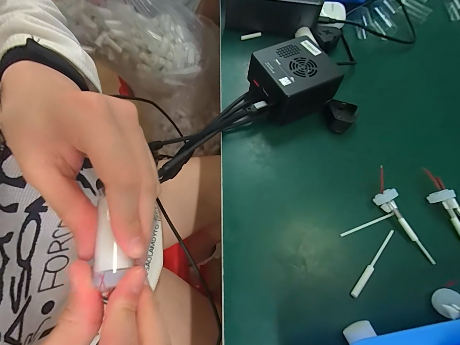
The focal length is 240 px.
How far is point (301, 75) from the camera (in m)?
0.247
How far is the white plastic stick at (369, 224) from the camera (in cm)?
22.3
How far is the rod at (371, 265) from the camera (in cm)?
20.6
